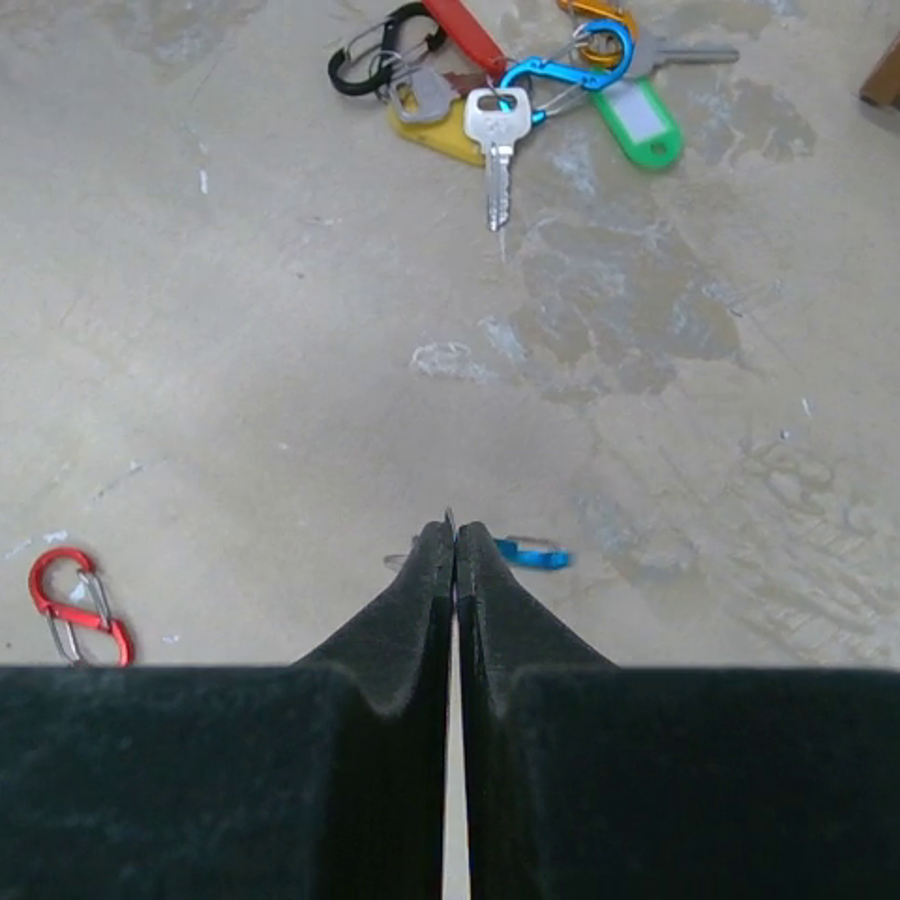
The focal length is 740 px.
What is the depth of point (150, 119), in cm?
28.0
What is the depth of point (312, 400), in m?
0.262
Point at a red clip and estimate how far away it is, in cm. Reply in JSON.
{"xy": [55, 610], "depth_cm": 25.0}
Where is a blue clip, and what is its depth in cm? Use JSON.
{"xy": [584, 79], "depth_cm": 26.6}
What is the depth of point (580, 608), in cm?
24.9
